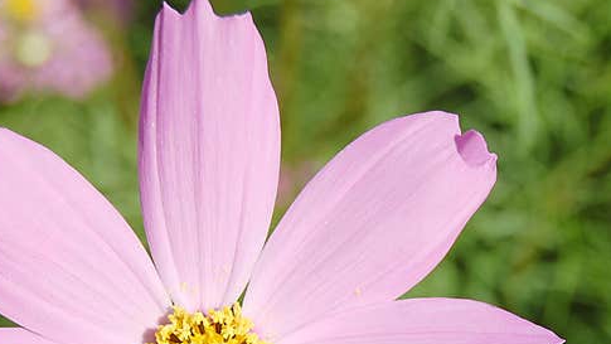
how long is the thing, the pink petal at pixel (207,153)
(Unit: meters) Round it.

0.03 m

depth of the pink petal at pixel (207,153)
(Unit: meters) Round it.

0.16 m

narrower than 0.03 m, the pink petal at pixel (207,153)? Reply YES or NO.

YES

